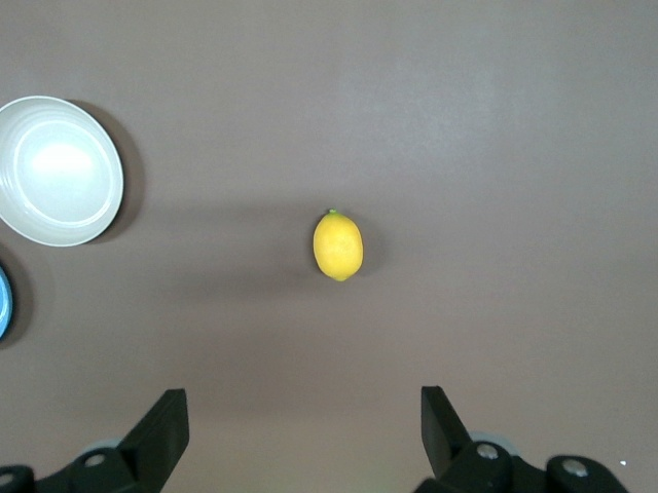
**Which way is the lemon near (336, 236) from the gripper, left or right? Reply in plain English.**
The lemon near (336, 236) lies to the gripper's right.

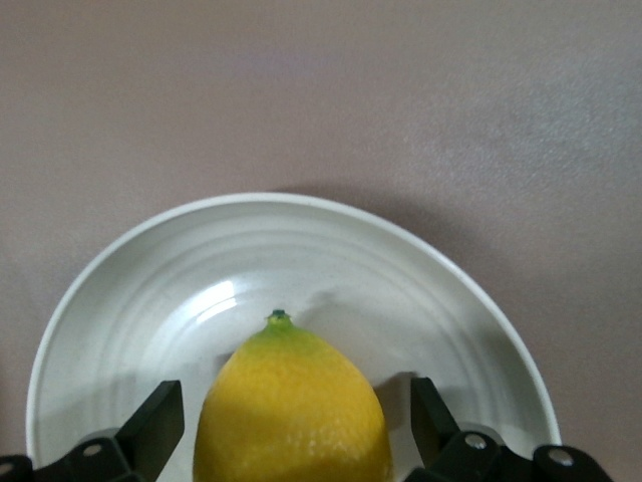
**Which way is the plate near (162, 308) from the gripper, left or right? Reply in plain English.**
The plate near (162, 308) lies to the gripper's left.

